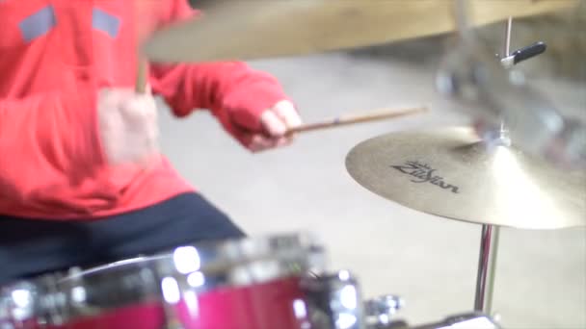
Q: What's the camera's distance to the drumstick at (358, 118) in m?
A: Somewhere near 1.9 m.
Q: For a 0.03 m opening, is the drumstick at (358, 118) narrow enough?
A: Yes.
